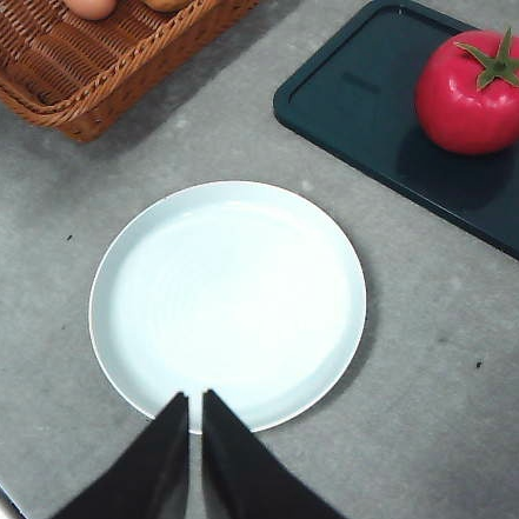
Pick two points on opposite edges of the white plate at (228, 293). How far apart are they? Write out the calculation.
Actual size ≈ 18.4 cm
Opposite edges: (90, 307), (365, 307)
Size in the image = 365 - 90 = 275 px
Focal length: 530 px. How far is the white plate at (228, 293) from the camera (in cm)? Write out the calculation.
Distance = focal length * actual size / size in the image = 530 * 18.4 / 275 = 35.5 cm
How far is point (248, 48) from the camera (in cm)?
47.2
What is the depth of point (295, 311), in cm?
35.4
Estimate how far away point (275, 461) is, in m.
0.089
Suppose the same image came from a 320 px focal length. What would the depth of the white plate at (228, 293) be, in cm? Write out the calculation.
Distance = focal length * actual size / size in the image = 320 * 18.4 / 275 = 21.4 cm
